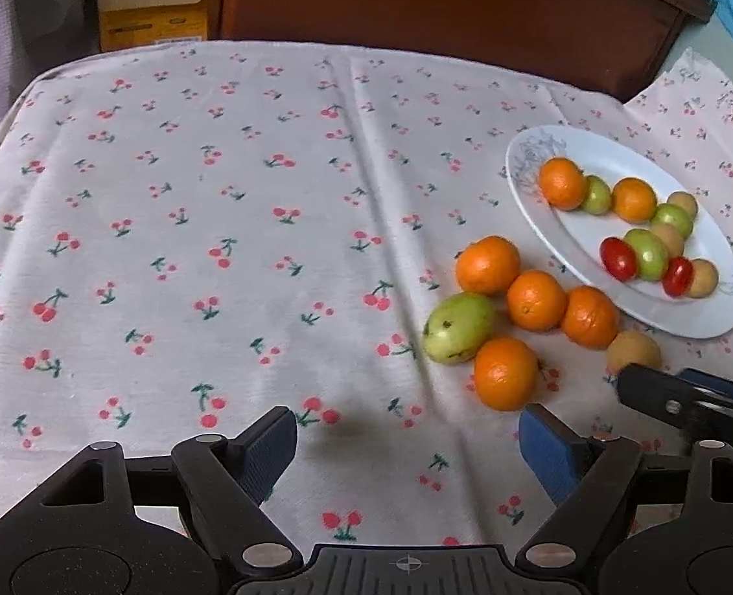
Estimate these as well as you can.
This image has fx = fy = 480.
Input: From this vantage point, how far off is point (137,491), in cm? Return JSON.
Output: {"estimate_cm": 8.5}
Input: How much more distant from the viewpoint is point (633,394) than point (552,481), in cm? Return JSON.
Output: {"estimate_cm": 7.5}
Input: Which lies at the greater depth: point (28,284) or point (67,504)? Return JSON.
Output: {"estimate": "point (28,284)"}
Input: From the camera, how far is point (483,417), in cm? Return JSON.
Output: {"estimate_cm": 19.9}
